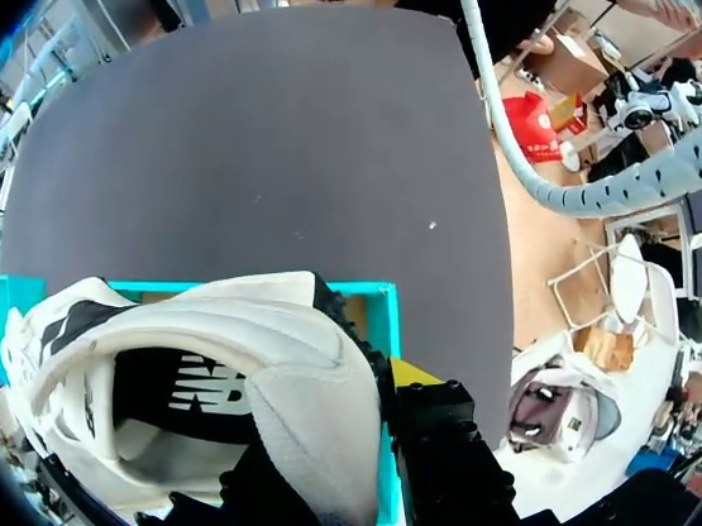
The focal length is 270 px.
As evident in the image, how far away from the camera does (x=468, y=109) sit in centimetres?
40.0

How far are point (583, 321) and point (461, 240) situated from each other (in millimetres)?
1574

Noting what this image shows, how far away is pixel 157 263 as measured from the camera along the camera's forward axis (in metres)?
0.341

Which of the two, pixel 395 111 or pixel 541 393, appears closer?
pixel 395 111

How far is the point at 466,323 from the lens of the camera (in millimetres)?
364

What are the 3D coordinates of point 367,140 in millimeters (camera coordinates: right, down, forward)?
(23, -186, 379)

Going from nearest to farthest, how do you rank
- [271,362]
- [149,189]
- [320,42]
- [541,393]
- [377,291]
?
[271,362], [377,291], [149,189], [320,42], [541,393]

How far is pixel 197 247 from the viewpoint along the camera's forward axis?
0.348m

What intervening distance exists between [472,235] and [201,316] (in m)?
0.387

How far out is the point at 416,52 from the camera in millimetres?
407

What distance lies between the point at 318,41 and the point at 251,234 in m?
0.408

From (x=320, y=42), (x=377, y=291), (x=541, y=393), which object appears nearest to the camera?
(x=377, y=291)

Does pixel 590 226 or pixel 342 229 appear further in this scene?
pixel 590 226

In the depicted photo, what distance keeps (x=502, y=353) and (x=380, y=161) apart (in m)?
0.362

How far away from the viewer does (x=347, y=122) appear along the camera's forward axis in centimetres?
38.0

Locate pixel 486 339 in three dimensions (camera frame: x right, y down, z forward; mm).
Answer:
(208, 120, 365)

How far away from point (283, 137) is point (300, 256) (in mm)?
187

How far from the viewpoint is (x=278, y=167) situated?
36.6cm

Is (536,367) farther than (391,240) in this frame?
Yes

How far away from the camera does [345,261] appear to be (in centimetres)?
36.1

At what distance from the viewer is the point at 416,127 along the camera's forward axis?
388 millimetres

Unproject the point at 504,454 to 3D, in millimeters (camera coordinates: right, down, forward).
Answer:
(570, 748, 704)

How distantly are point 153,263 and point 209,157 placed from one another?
0.623 feet
